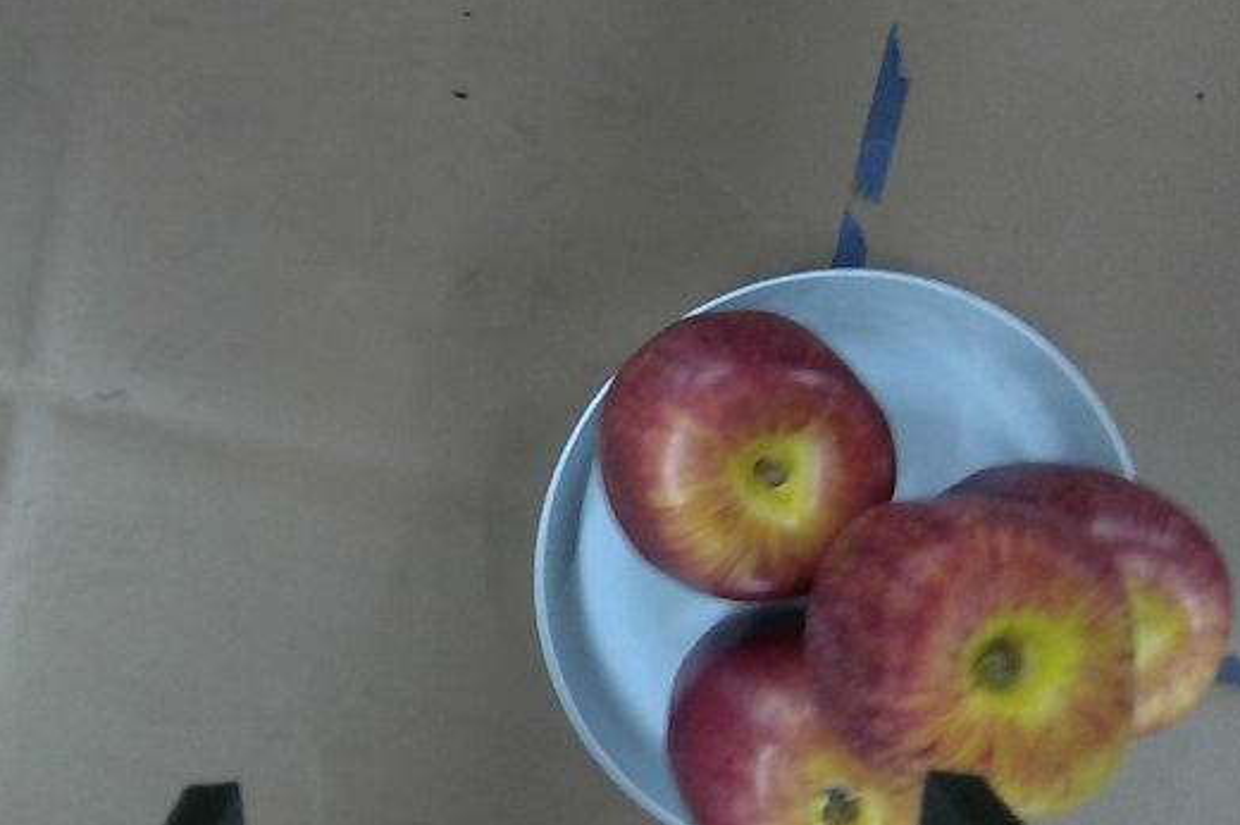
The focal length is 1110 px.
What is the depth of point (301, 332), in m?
0.337
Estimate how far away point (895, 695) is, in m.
0.232
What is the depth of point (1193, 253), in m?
0.341
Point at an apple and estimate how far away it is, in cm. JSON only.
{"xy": [745, 442], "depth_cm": 27.1}
